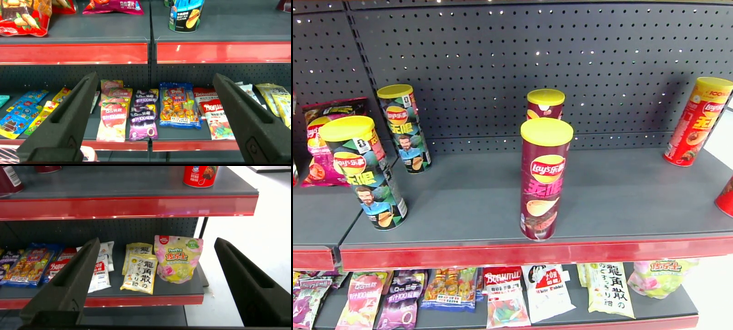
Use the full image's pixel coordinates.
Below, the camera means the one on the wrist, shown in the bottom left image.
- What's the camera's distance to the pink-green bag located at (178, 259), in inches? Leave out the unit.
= 22.3
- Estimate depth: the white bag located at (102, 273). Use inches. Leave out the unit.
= 24.8
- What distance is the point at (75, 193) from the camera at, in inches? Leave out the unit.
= 11.6
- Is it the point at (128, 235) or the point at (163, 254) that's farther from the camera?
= point at (128, 235)
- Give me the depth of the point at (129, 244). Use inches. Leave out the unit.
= 30.8
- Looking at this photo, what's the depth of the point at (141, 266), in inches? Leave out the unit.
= 26.3
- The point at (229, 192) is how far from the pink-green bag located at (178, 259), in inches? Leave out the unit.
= 12.4
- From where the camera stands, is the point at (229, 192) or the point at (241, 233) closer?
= point at (229, 192)
